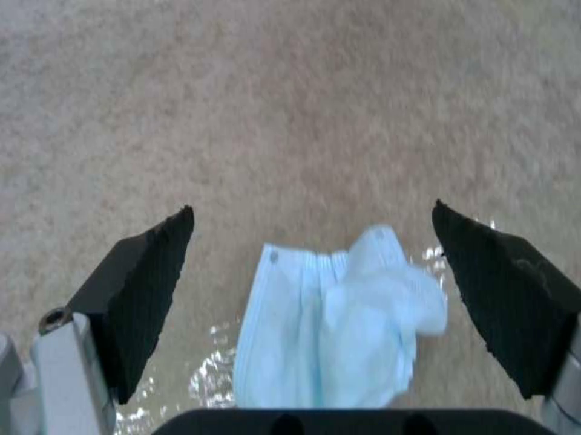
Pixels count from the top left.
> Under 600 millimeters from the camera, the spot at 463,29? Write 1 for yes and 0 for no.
1
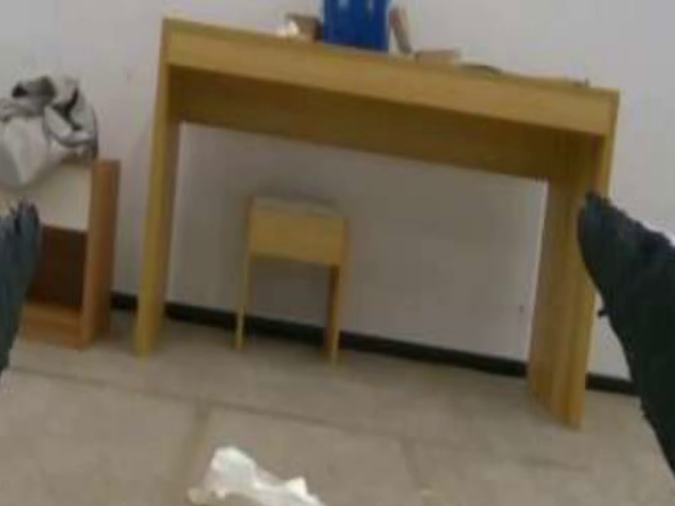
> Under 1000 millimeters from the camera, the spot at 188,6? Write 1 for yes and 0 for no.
0
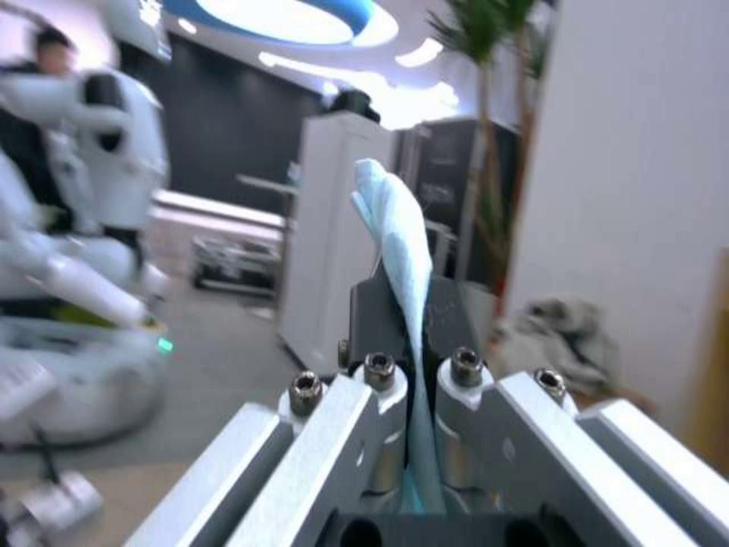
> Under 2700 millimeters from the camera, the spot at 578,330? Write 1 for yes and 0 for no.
1
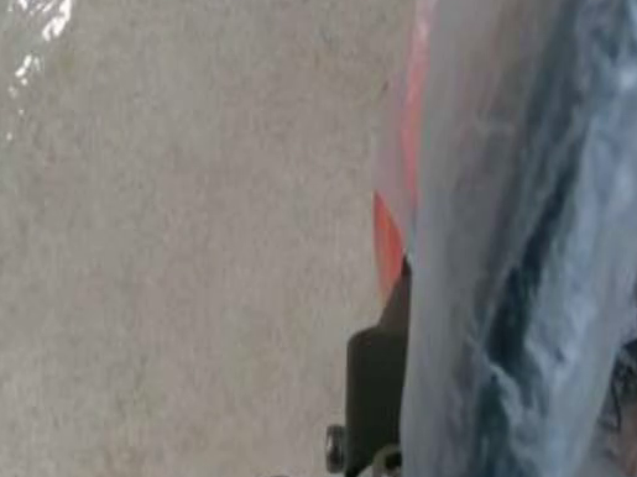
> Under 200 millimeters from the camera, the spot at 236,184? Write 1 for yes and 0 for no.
0
